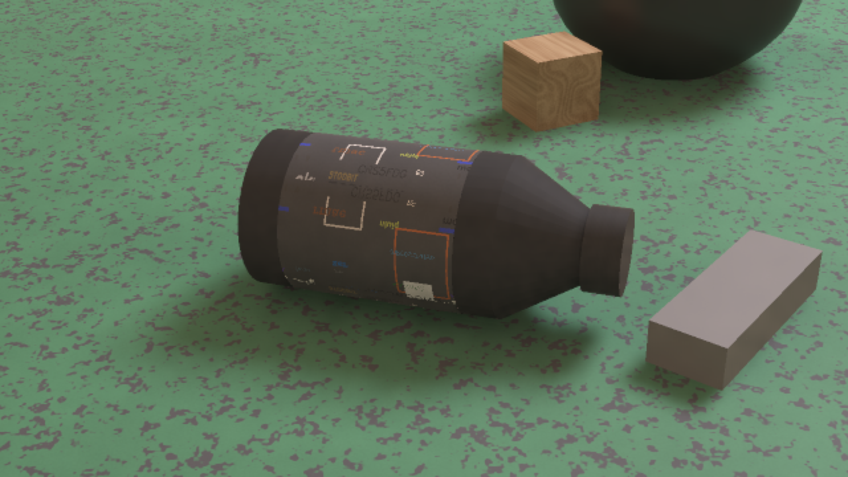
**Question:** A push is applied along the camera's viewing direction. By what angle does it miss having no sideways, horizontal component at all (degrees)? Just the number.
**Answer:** 62

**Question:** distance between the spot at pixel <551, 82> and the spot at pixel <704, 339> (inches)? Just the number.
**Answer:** 8.3

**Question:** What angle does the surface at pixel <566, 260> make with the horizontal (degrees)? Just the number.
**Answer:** 82

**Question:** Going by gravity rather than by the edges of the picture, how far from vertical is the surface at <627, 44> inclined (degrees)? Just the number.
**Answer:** 30

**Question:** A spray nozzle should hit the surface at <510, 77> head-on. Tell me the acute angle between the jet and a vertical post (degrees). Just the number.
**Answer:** 90

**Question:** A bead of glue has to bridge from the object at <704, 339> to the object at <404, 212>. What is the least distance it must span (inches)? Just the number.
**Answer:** 0.5

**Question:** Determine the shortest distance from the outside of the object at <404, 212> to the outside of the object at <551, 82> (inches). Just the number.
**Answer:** 5.1

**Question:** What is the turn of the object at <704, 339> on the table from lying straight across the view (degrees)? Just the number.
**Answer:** 51

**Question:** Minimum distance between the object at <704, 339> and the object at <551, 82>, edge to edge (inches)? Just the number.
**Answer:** 5.9

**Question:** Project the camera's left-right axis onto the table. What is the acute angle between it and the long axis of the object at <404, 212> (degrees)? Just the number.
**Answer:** 18

